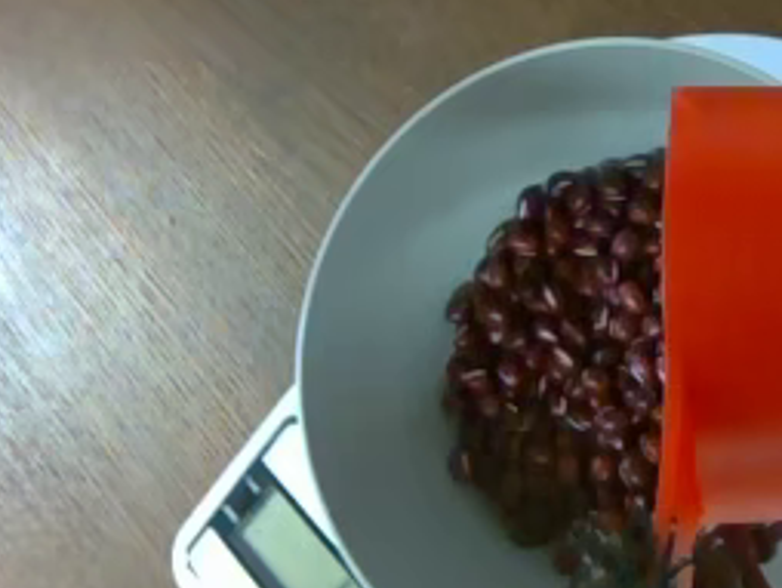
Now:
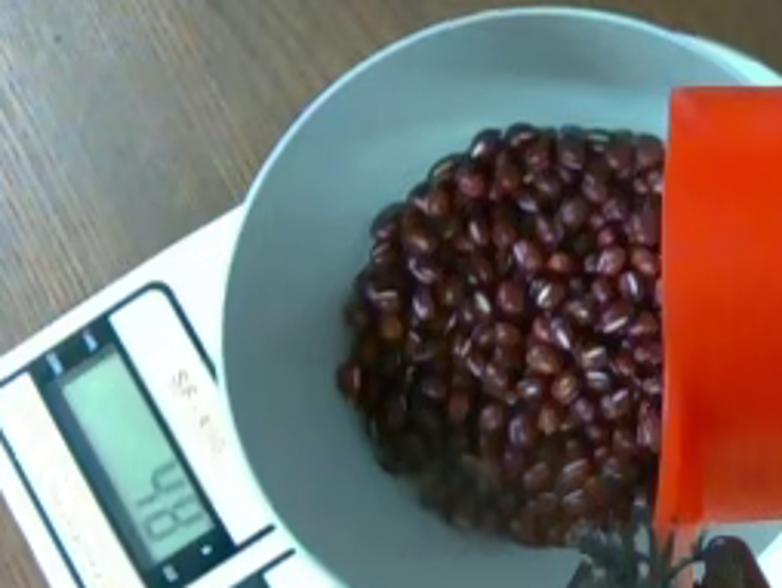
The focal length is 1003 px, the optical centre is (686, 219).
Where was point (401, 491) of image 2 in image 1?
[536, 562]
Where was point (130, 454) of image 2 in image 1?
[312, 580]
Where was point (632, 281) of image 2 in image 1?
hidden
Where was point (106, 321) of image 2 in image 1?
[260, 463]
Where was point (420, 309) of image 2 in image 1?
[508, 379]
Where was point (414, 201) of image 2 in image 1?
[479, 278]
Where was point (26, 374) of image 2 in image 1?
[210, 528]
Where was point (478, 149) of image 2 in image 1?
[524, 209]
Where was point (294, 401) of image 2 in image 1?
[401, 500]
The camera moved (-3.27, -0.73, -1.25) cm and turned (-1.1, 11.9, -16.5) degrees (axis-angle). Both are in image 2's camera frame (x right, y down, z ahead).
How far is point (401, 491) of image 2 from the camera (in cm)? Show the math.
Match in image 1: (536, 562)
Lens distortion: small
With the camera's turn undone = (536, 562) rotated by (1.1, -11.9, 16.5) degrees = (221, 471)
Shift in x = 221 - 401 = -180 px
Pixels from centre = 221 - 686 = -465 px
Depth = (focal length × move right - pixels from centre × move ahead) / shift = (1003 × (-3.27) - (-465) × (-1.25)) / (-180) = (-3279.81 - 581.25) / (-180) = -3861.06 / (-180) = 21.5 cm
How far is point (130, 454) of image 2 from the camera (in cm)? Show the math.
Match in image 1: (312, 580)
Lens distortion: small
With the camera's turn undone = (312, 580) rotated by (1.1, -11.9, 16.5) degrees = (-43, 434)
Shift in x = -43 - 130 = -173 px
Pixels from centre = -43 - 686 = -729 px
Depth = (focal length × move right - pixels from centre × move ahead) / shift = (1003 × (-3.27) - (-729) × (-1.25)) / (-173) = (-3279.81 - 911.25) / (-173) = -4191.06 / (-173) = 24.2 cm
